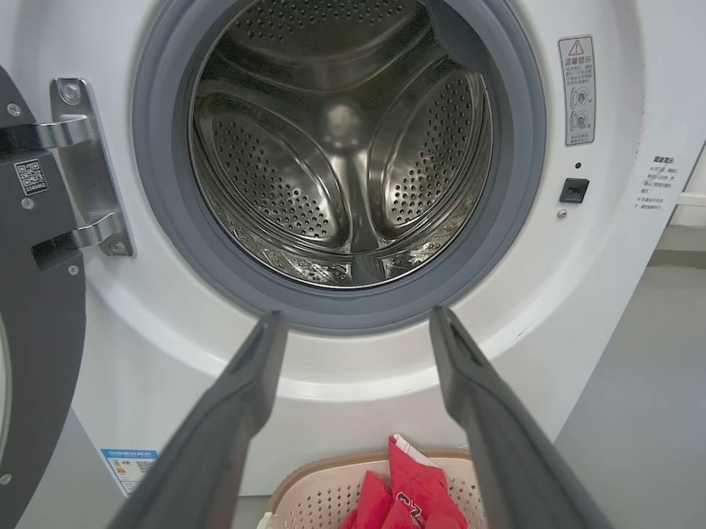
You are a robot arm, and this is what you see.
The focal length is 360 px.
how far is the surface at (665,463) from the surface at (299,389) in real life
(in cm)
63.7 cm
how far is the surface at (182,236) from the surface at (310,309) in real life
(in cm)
13.8 cm
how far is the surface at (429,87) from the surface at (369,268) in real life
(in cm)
19.0 cm
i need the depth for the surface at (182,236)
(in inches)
12.3 in
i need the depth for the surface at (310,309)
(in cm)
37.0 cm
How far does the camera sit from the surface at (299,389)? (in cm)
39.9 cm
